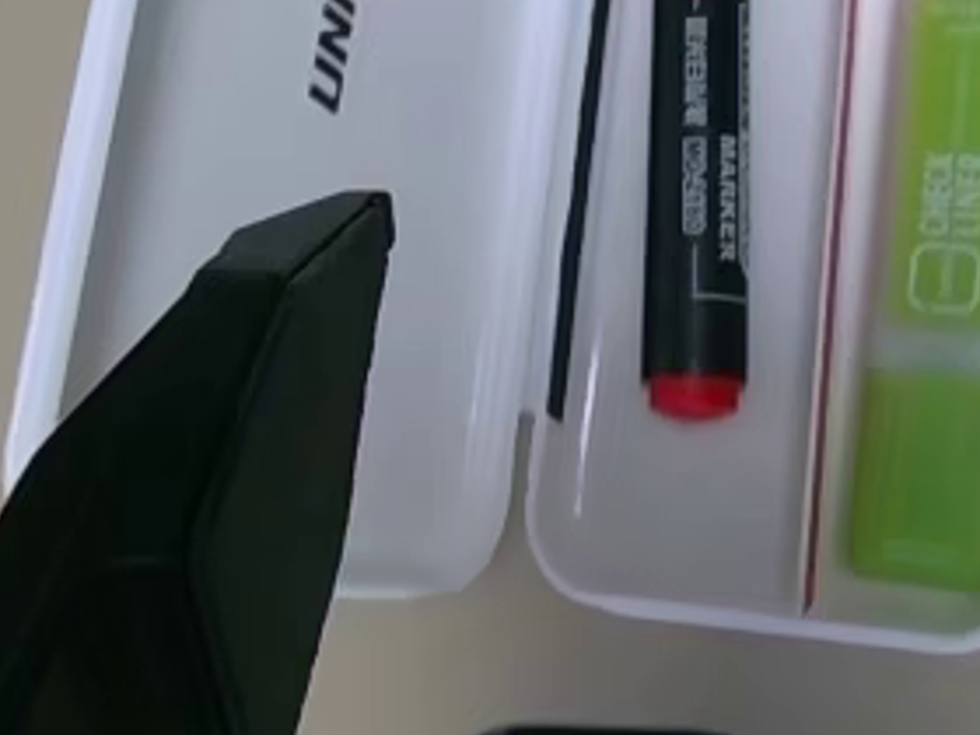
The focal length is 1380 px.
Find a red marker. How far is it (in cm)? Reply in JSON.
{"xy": [698, 131], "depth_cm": 24.1}
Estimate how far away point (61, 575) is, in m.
0.076
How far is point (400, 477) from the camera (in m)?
0.222
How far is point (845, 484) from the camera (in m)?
0.231
